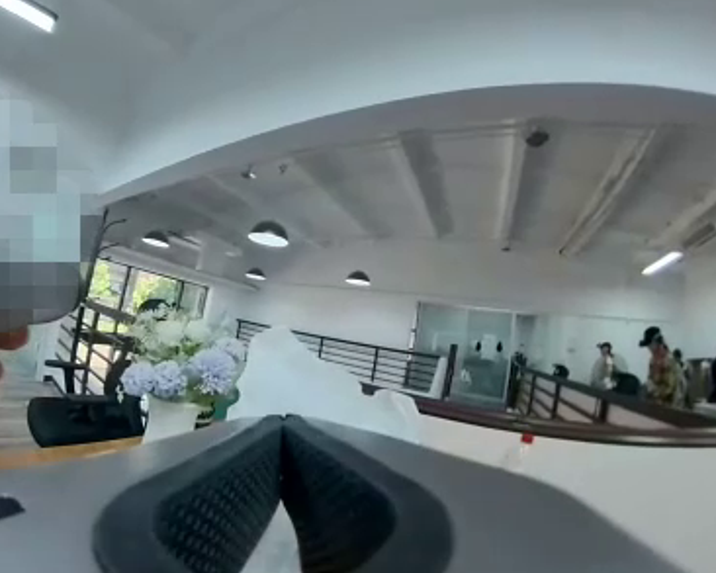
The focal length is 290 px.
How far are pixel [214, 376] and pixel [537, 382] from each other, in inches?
roughly 196.2 in

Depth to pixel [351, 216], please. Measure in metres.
roughly 5.588 m

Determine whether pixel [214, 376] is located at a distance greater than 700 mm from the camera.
no

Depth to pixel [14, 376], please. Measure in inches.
roughly 63.8 in

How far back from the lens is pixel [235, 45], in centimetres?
roughly 177.3 cm

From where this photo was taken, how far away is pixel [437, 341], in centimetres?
roughly 634.5 cm

